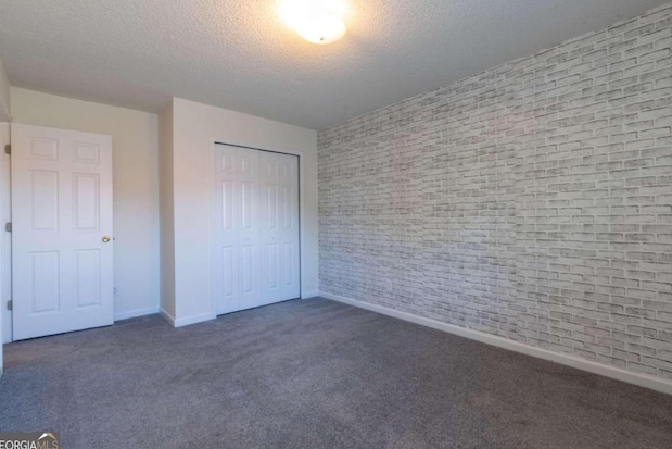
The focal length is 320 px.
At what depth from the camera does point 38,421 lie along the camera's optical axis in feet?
6.20

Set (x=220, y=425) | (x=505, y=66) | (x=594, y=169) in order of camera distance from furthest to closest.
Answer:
(x=505, y=66), (x=594, y=169), (x=220, y=425)

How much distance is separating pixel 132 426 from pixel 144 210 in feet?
9.10

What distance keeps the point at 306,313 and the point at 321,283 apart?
916 mm

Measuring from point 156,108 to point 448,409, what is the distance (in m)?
4.15

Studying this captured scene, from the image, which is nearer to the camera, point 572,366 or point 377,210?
point 572,366

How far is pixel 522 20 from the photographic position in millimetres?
2221

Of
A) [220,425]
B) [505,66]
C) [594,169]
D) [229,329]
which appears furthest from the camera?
[229,329]

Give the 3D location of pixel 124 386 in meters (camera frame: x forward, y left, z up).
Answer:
(2.28, 1.48, -1.13)

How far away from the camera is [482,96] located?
2996 millimetres

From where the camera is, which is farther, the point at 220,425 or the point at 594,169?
the point at 594,169

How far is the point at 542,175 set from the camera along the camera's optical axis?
264 centimetres

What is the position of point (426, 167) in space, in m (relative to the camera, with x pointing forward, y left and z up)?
(3.49, -0.97, 0.61)

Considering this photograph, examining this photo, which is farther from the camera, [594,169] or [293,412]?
[594,169]

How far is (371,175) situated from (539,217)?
1968mm

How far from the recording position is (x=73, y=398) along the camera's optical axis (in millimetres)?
2128

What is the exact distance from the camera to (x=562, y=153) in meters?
2.52

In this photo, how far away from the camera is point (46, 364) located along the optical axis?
2.62m

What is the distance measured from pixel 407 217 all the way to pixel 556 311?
164 cm

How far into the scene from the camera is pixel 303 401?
2.08 m

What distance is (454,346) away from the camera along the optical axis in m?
2.95

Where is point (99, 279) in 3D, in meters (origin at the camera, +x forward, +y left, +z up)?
(3.53, 2.56, -0.60)

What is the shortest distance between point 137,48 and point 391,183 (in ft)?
8.91
